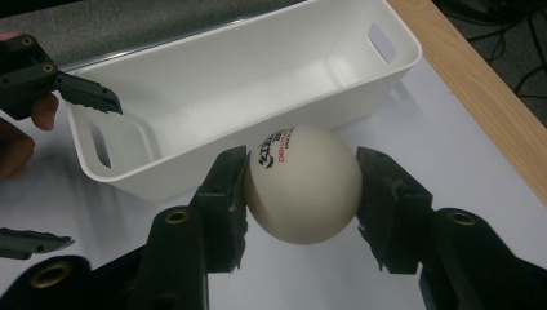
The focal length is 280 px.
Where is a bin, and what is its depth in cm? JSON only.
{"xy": [226, 63], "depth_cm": 27.3}
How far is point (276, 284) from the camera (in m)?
0.25
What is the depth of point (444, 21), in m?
0.41
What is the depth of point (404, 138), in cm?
31.0
